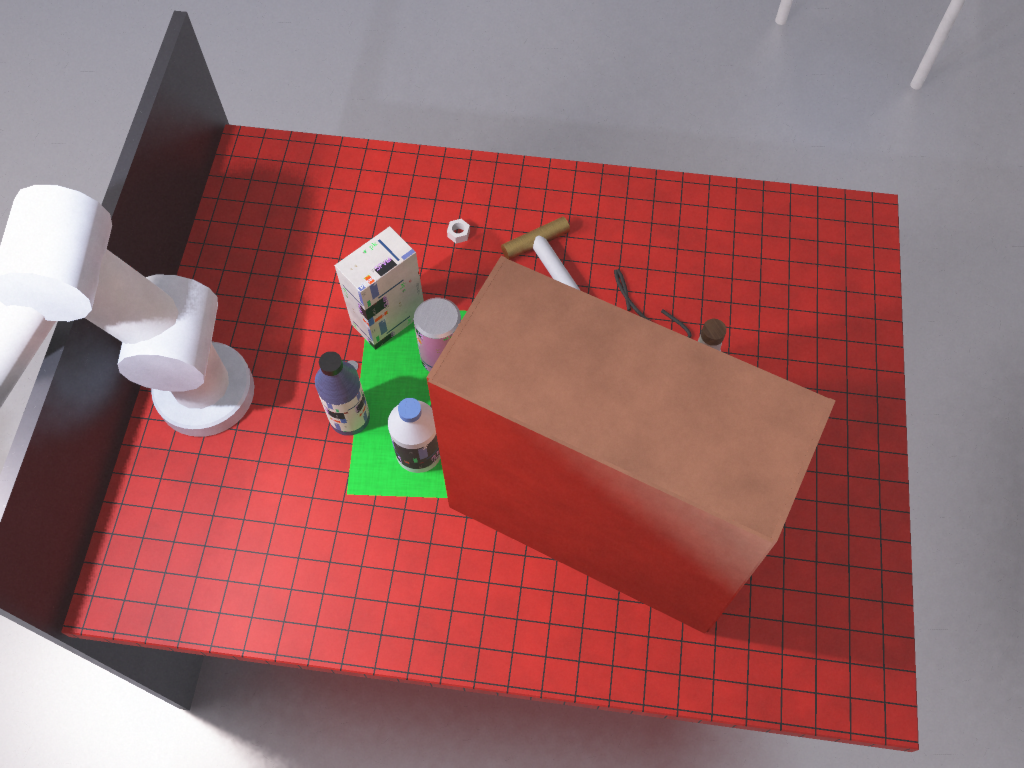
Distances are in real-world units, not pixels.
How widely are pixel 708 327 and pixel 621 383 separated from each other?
0.884 feet

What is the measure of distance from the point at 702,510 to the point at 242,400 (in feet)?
2.441

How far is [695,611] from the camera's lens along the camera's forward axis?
51.28 inches

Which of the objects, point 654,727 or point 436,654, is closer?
point 436,654

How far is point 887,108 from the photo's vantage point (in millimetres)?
2534

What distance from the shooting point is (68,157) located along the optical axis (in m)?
2.475

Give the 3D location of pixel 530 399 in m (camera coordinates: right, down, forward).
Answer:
(0.019, 0.016, 1.072)

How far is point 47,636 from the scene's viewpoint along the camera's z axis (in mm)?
1350

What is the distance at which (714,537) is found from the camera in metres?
1.064

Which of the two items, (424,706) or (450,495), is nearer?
(450,495)

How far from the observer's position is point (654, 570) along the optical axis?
1245 millimetres

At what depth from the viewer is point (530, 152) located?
2.478 m

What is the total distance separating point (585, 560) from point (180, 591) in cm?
54.8

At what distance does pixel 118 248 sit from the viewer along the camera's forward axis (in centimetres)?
140.2

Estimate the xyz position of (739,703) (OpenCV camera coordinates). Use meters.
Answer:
(0.293, 0.411, 1.325)

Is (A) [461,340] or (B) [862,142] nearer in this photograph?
(A) [461,340]

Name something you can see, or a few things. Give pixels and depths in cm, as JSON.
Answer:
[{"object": "nut", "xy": [458, 236], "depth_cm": 162.1}]

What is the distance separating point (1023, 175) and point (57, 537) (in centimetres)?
222.9
